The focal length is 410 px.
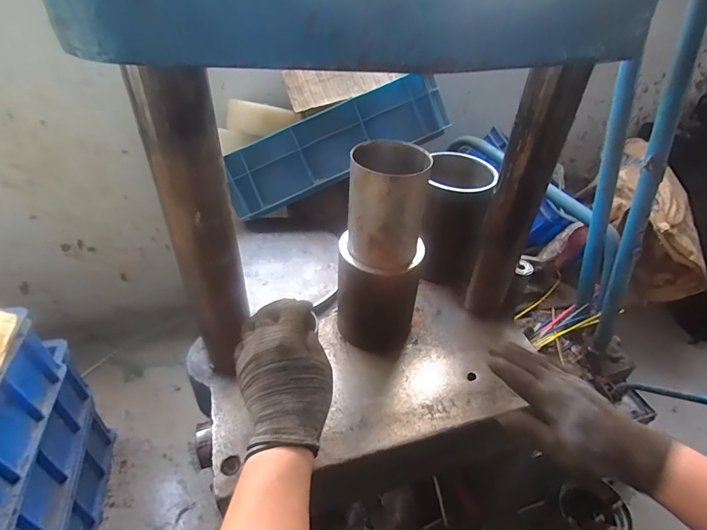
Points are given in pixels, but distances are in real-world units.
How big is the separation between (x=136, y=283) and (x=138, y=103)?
889 mm

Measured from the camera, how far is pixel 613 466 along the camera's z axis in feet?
1.204

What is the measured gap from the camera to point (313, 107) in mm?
721

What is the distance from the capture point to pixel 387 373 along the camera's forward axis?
1.844 feet

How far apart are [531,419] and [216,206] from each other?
0.392 meters

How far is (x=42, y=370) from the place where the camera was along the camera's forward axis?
67.1cm

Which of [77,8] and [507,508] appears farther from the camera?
[507,508]

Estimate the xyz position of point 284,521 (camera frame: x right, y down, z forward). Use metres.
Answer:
(-0.054, 0.202, 0.325)

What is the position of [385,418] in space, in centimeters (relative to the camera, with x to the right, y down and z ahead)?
(4.1, 19.2, 51.0)

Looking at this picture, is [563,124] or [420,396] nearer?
[563,124]

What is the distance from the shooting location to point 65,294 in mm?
1085

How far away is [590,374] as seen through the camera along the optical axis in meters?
0.674

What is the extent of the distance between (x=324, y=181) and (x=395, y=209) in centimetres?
33.3

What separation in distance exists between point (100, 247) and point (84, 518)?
59.0 cm

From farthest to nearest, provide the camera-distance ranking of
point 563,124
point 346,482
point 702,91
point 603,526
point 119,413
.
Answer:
point 702,91, point 119,413, point 346,482, point 603,526, point 563,124

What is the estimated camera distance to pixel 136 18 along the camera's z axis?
10.67 inches

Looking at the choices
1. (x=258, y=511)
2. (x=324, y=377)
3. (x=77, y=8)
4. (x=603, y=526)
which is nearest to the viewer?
(x=77, y=8)

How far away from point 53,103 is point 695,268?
1.437 metres

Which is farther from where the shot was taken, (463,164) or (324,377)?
(463,164)

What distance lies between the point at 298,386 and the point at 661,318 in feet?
4.141

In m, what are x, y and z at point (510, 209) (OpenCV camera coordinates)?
(0.210, -0.074, 0.533)

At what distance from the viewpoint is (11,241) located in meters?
0.973

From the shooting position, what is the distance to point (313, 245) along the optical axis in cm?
75.1
